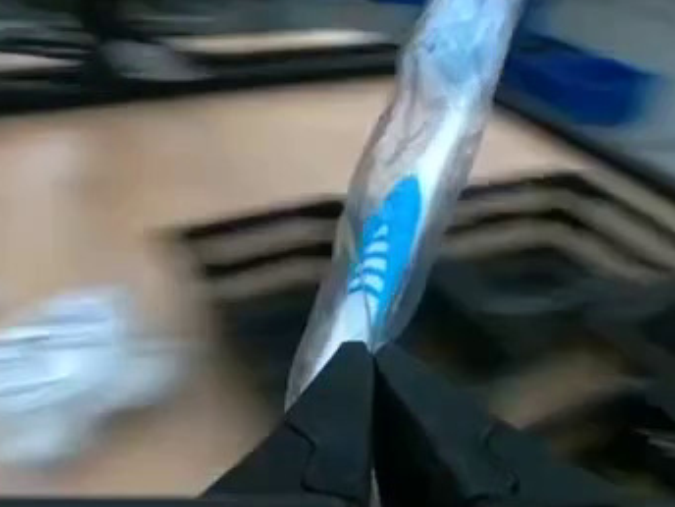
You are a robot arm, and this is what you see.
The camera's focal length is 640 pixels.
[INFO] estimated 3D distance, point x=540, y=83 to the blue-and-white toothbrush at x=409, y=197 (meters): 3.285
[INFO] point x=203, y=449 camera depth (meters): 0.271
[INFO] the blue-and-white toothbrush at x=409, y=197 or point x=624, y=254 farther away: point x=624, y=254
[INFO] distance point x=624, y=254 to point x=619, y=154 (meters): 0.194
